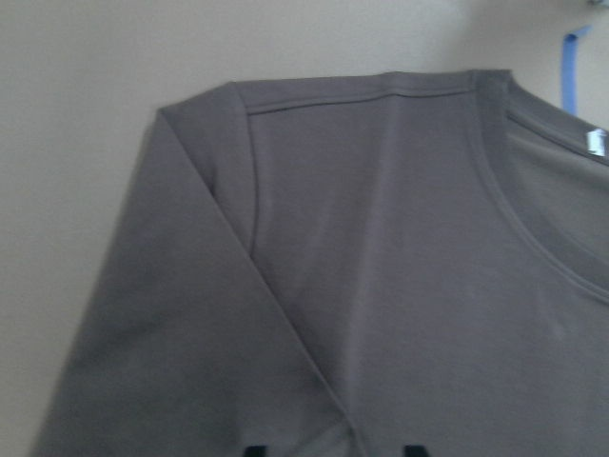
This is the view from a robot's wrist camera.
* **point <566, 42> camera depth (mm):** 303
* **range to point <444, 163> (mm):** 250
* **direct distance point <285, 168>–point <331, 304> (mm):** 72
* **farther item, point <6, 252> vs point <285, 168>:** point <285, 168>
* **point <199, 360> distance from viewpoint (mm):** 188
* **point <331, 304> depth estimate (mm):** 211
* **true distance point <199, 360> to point <444, 163> (mm):** 167
* **camera-to-point <601, 391> distance (mm):** 236
